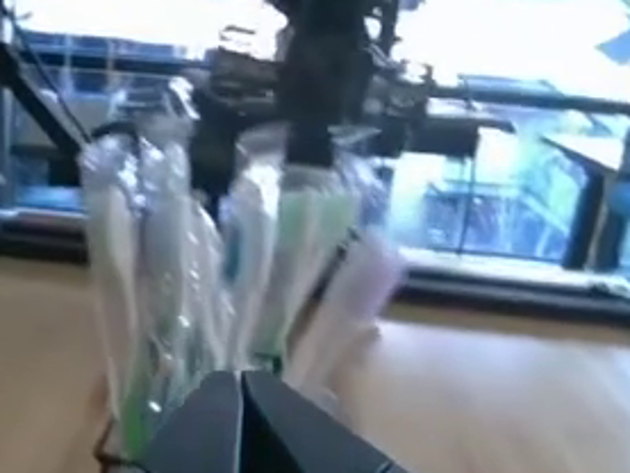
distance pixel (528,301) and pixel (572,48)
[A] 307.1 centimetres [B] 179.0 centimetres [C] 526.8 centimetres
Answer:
A
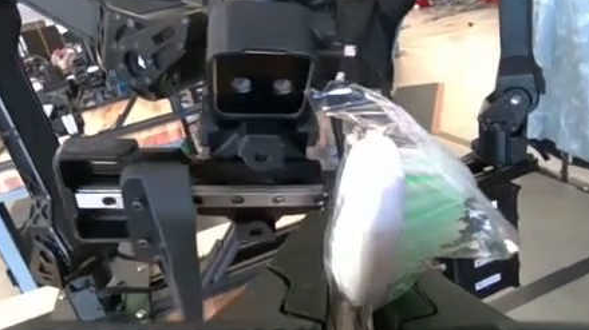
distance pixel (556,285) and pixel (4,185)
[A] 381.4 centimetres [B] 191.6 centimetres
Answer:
B
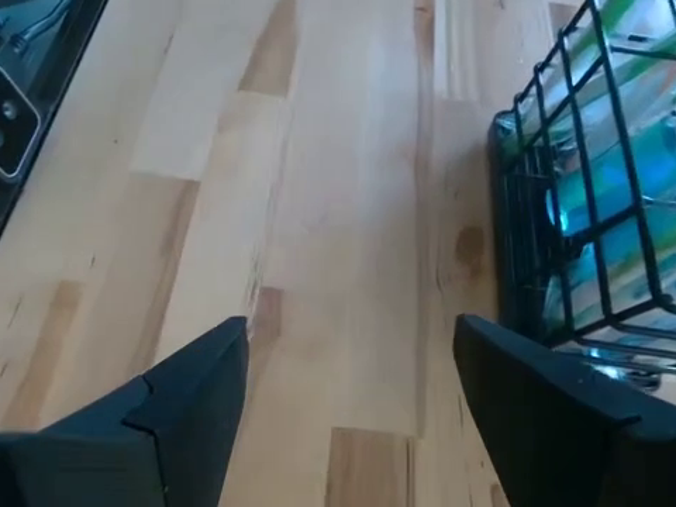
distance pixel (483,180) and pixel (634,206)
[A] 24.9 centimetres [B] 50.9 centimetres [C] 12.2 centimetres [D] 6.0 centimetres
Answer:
C
